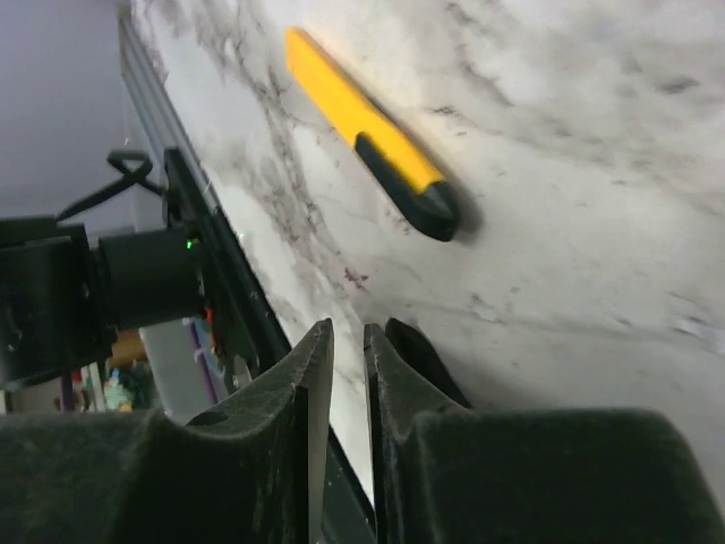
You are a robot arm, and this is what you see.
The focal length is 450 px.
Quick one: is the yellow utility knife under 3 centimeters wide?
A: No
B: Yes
B: Yes
